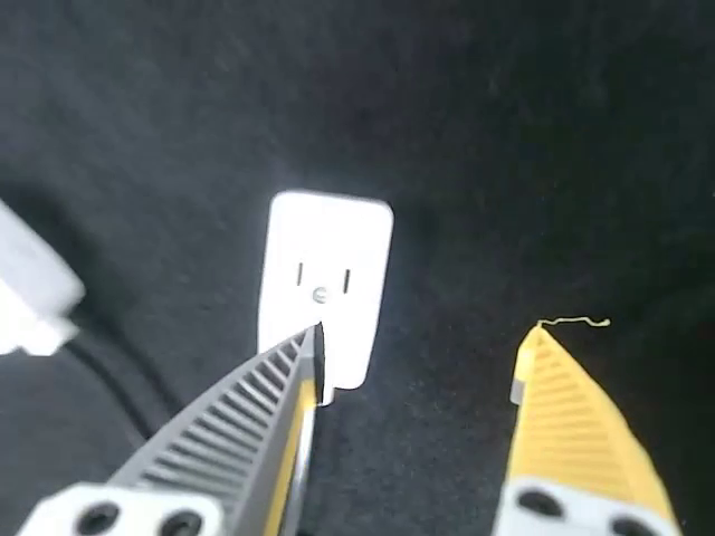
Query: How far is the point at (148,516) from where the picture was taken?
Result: Roughly 7.1 centimeters.
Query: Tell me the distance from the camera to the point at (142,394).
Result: Roughly 16.7 centimeters.
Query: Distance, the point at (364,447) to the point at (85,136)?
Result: Roughly 12.9 centimeters.
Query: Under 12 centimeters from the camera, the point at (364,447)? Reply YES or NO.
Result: NO.
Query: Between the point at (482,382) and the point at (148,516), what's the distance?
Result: Roughly 10.9 centimeters.
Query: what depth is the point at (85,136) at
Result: Roughly 15.3 centimeters.
